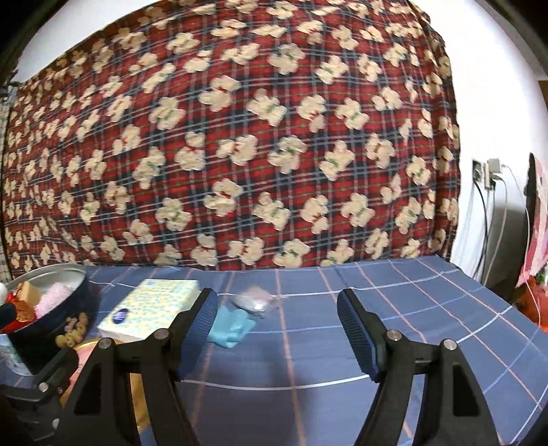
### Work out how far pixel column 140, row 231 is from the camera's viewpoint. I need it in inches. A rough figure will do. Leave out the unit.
15

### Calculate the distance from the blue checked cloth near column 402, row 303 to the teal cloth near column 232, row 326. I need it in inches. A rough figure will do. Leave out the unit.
11

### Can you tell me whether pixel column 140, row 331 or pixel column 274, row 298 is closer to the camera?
pixel column 140, row 331

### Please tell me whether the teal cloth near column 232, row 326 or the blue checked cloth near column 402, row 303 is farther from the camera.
blue checked cloth

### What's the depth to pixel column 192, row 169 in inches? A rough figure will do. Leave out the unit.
14

